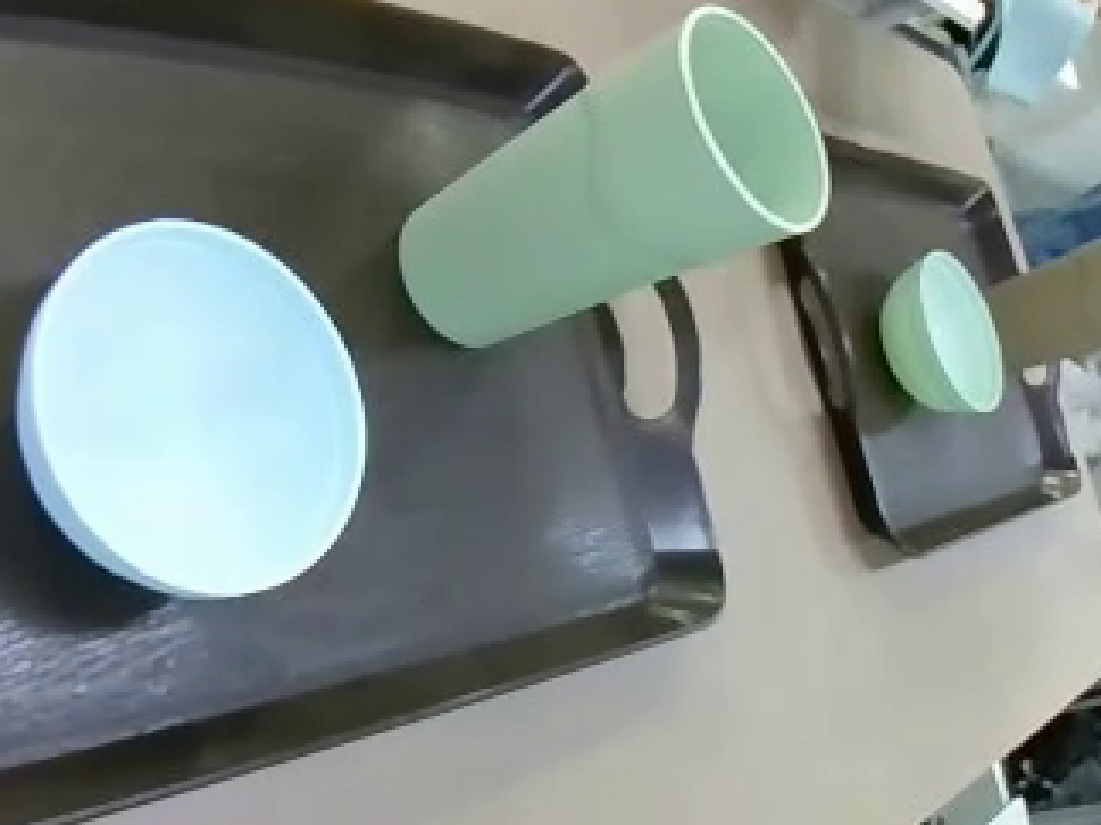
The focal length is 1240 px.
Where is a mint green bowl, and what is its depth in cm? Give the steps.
Position in the image: (939, 339)
Edge pixels: (915, 265), (964, 411)
Apparent size = √((964 - 915)² + (411 - 265)²) = 154 px
Physical size ≈ 10.7 cm
Distance from the camera = focal length · physical size / apparent size = 1240 · 10.7 / 154 = 86.2 cm
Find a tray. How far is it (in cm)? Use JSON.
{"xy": [8, 93], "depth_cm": 38.0}
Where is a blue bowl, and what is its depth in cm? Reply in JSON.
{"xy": [189, 390], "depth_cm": 37.2}
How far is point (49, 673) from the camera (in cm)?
34.8
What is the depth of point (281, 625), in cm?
43.5
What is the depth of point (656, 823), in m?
0.610
